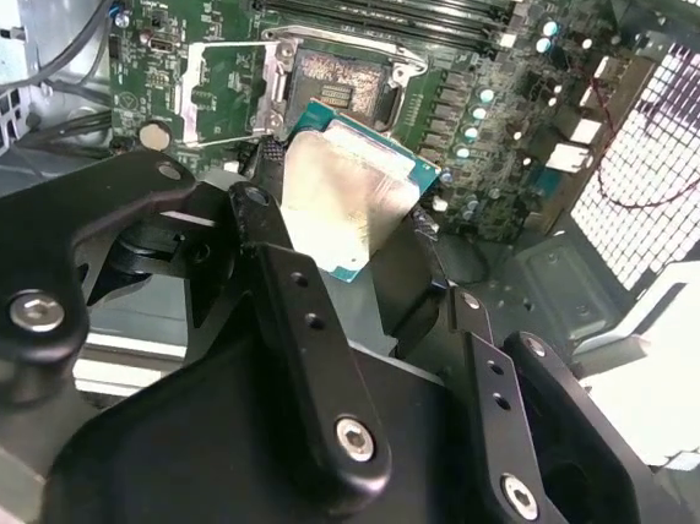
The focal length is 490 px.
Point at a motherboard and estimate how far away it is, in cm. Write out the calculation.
Position in the image: (452, 43)
Opposite edges: (112, 89), (585, 89)
Apparent span = 585 - 112 = 473 px
True span: about 29.6 cm
Distance from the camera = focal length * true span / apparent span = 490 * 29.6 / 473 = 30.7 cm
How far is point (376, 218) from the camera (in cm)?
15.0
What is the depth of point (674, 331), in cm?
23.6
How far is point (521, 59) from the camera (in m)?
0.29
